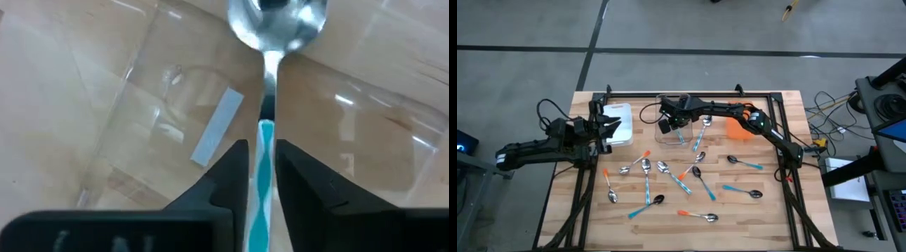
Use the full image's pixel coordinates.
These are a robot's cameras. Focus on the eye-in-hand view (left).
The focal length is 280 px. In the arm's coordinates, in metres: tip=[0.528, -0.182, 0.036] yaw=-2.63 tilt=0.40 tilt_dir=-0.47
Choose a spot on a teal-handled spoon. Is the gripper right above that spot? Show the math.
Teal-handled spoon: pixel (270, 58)
Going straight down, the gripper lands at: (274, 143)
Error right in the picture ≈ -0.001 m
Error up in the picture ≈ 0.039 m
Picture right, in the arm's axes = (cos(yaw), sin(yaw)) = (cos(-2.63), sin(-2.63)) = (-0.872, -0.490)
Picture up, in the arm's axes = (-sin(yaw), cos(yaw)) = (0.490, -0.872)
Move = error right × picture right + error up × picture up = -0.001 × (-0.872, -0.490) + 0.039 × (0.490, -0.872) = (0.020, -0.034) m
Target = tip + move = (0.528, -0.182) + (0.020, -0.034) = (0.548, -0.216) m
Distance to move = √(0.020² + (-0.034)²) = 0.039 m
Lined up (within 0.02 m)? 0.039 ≥ 0.02, so no
